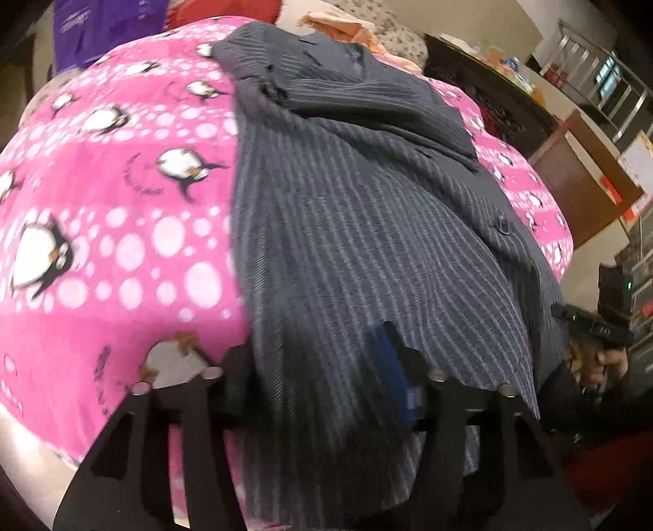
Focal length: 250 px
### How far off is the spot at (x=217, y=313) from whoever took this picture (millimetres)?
113 millimetres

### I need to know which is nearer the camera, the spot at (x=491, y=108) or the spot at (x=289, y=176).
the spot at (x=289, y=176)

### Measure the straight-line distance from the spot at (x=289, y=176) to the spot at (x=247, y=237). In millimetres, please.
61 millimetres

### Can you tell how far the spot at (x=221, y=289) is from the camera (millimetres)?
119 millimetres

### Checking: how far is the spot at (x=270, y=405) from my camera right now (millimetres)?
94 millimetres

